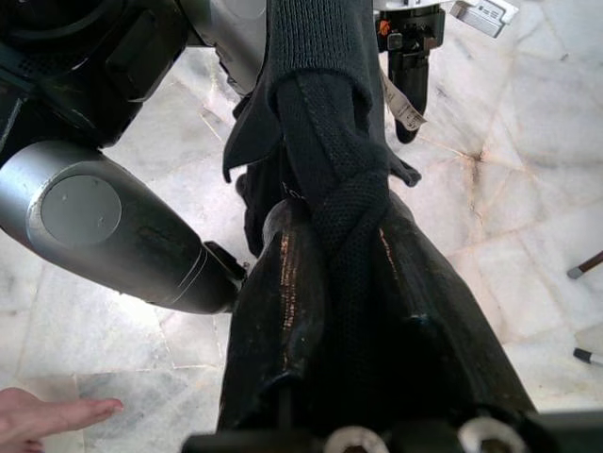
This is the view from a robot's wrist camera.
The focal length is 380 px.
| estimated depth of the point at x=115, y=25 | 9.3in |
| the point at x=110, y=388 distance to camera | 33.1in |
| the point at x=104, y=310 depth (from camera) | 34.6in |
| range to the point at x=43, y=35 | 8.7in |
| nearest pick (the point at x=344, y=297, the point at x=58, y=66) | the point at x=344, y=297 |
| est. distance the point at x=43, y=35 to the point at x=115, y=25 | 1.6in |
